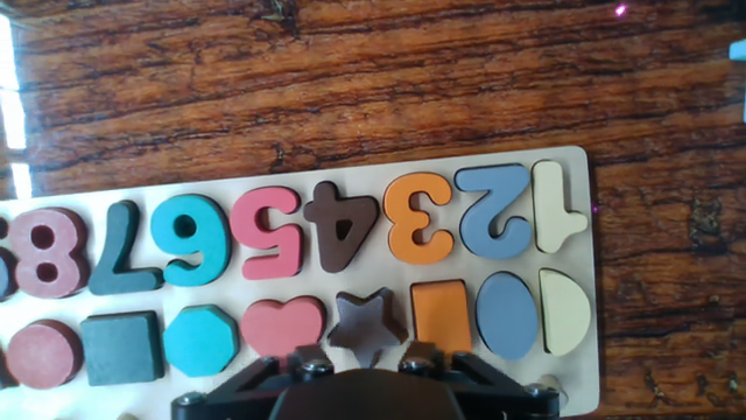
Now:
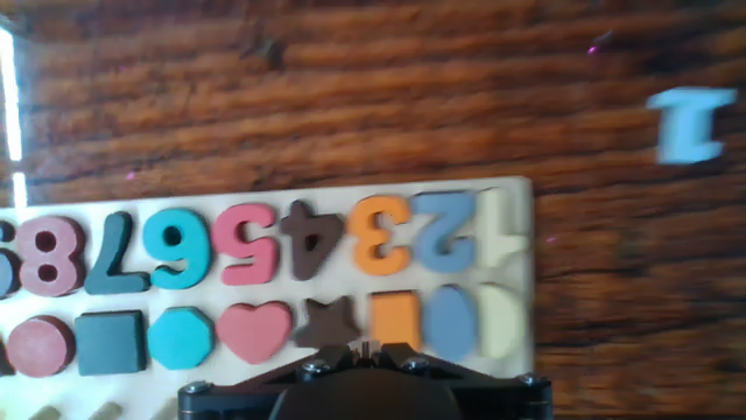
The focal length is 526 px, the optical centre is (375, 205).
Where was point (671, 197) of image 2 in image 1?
out of view
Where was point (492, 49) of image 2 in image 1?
out of view
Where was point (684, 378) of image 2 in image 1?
out of view
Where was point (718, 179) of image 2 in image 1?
out of view
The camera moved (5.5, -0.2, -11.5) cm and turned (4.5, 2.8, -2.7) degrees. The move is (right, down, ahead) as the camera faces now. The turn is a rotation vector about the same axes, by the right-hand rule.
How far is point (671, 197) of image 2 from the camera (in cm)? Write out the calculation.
Same point in image 1: out of view, so can't triangulate
Depth by eye ≈ 39.7 cm
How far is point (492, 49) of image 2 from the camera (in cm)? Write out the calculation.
Same point in image 1: out of view, so can't triangulate
Depth by eye ≈ 38.7 cm
